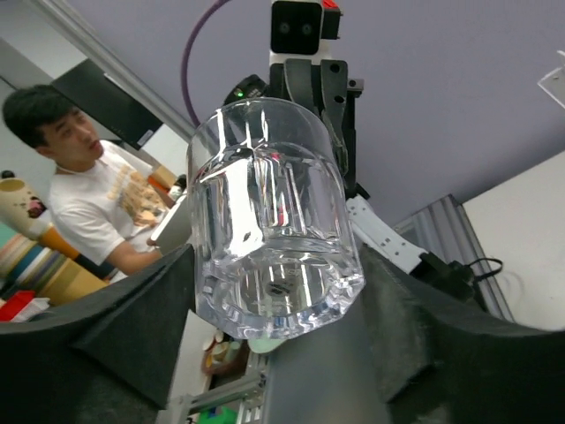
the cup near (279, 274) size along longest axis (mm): 107
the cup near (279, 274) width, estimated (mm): 63
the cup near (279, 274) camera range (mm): 128
